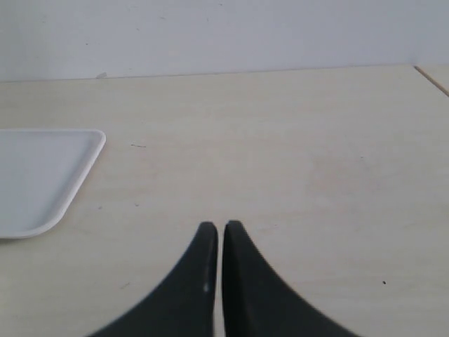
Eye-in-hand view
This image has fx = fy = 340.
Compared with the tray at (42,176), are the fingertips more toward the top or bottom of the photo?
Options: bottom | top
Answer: bottom
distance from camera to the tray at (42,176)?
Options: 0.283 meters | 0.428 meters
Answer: 0.428 meters
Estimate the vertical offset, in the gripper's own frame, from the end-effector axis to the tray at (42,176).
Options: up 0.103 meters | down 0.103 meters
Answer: down 0.103 meters
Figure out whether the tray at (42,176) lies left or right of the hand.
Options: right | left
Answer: left
